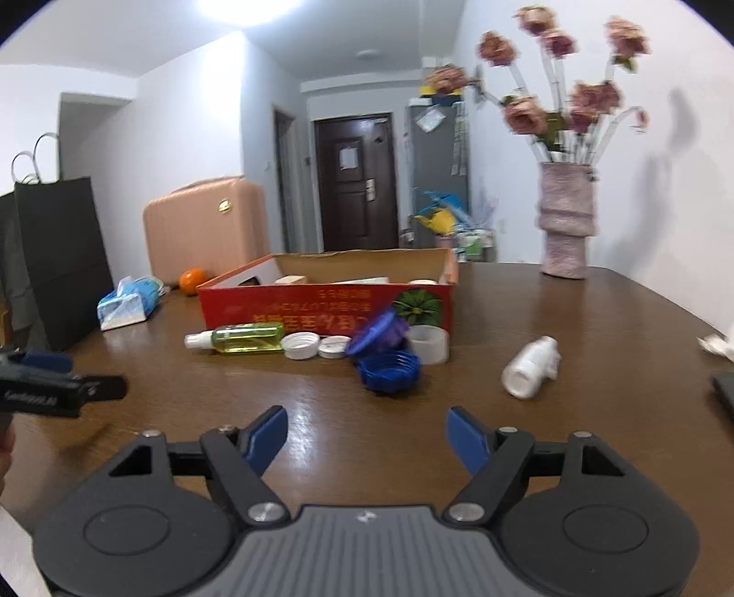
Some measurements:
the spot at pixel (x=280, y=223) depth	366.1 centimetres
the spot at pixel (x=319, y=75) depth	368.1 centimetres
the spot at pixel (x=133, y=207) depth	280.3 centimetres
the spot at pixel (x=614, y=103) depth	39.6 centimetres
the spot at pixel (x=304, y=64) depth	324.3 centimetres
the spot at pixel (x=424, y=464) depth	21.0 centimetres
